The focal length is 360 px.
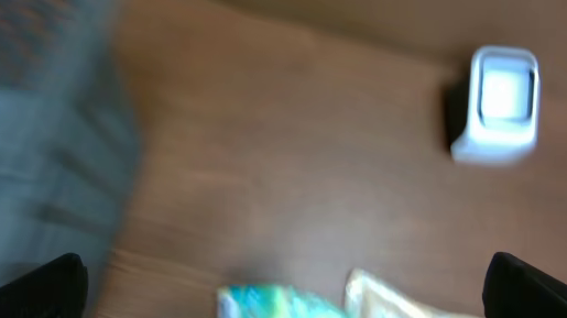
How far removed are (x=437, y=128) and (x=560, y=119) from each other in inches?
7.79

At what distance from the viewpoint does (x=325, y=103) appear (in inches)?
19.88

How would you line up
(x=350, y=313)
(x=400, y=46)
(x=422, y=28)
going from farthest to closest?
(x=400, y=46)
(x=422, y=28)
(x=350, y=313)

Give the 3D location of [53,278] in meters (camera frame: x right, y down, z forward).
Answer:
(-0.051, 0.027, 0.079)

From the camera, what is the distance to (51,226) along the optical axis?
39.1 centimetres

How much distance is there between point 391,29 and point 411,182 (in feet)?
0.74

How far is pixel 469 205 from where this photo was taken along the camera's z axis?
480 millimetres

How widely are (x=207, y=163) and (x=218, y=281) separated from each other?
0.14 m

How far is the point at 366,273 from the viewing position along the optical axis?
44.0cm

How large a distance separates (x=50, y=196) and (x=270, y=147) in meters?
0.26

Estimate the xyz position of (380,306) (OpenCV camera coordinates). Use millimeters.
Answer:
(110, 167, 412)

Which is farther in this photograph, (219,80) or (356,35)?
(356,35)

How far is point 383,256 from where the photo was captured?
448 mm

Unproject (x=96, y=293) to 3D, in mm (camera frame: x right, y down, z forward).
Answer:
(-212, 152, 402)

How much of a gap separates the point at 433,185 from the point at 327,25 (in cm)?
28.1

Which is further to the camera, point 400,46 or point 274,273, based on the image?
point 400,46

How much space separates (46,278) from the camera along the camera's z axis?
3.04 inches

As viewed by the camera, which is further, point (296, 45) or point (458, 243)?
point (296, 45)

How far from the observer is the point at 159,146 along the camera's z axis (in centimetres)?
46.2

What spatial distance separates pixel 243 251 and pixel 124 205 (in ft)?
0.51

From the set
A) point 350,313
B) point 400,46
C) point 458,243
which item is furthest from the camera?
point 400,46

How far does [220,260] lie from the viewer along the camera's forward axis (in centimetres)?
42.7

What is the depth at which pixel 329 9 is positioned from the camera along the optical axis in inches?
20.39
